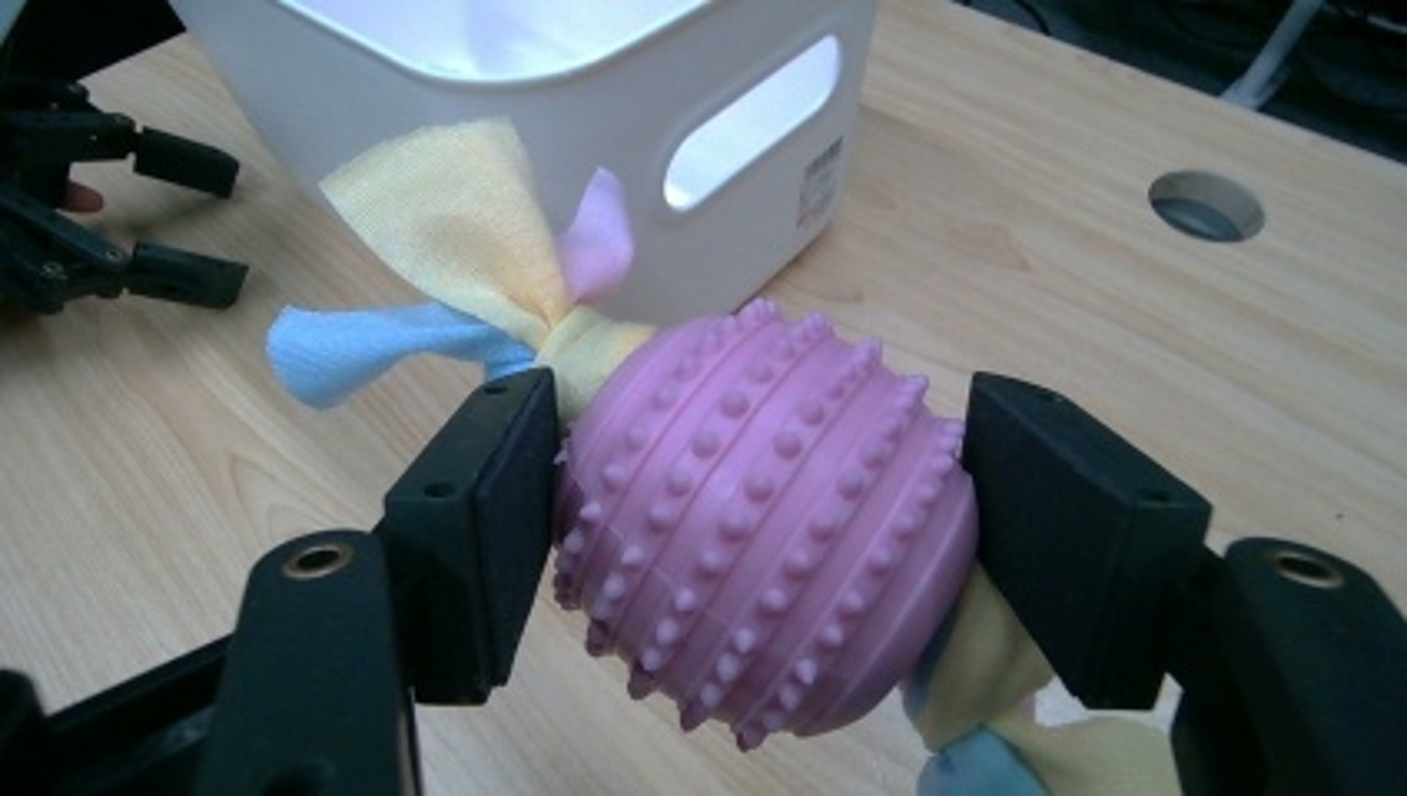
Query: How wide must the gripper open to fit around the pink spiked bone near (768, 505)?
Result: I'd say 4.9 cm.
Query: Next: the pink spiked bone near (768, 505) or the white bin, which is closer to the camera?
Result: The pink spiked bone.
